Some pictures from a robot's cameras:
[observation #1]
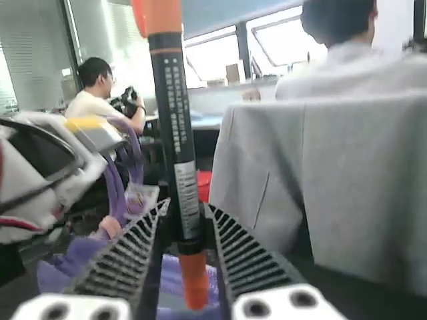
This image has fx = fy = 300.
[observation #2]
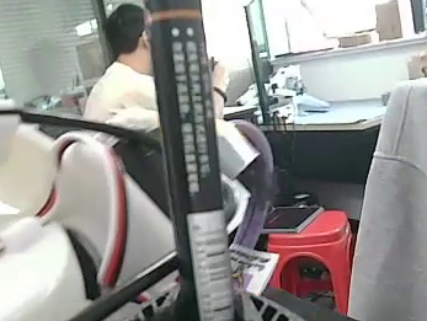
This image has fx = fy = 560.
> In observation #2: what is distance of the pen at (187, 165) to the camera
12.3 centimetres
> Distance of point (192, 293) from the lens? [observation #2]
12.7 centimetres
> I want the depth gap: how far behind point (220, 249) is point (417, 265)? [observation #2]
42.1 centimetres
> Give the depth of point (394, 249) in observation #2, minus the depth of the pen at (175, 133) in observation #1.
43.7 centimetres
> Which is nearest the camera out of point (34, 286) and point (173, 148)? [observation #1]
point (173, 148)
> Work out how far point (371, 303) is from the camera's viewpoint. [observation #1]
36.8 centimetres
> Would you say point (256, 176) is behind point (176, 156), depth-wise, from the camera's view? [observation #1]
yes
